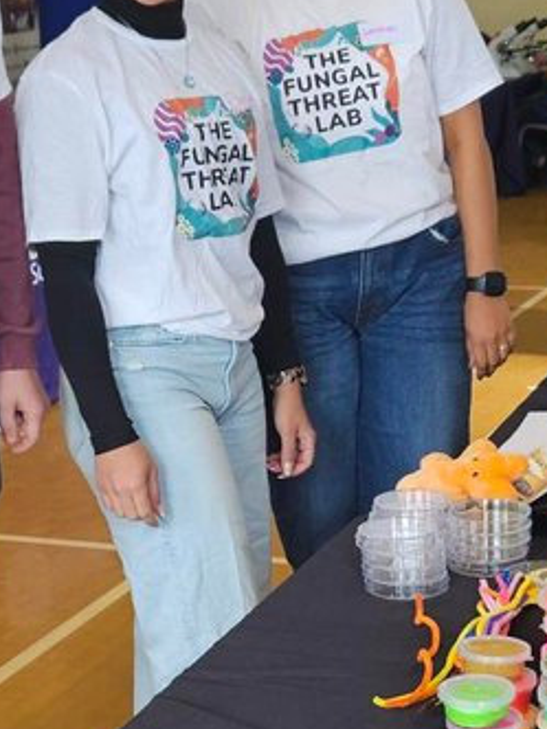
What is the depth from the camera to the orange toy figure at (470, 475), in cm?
170.5
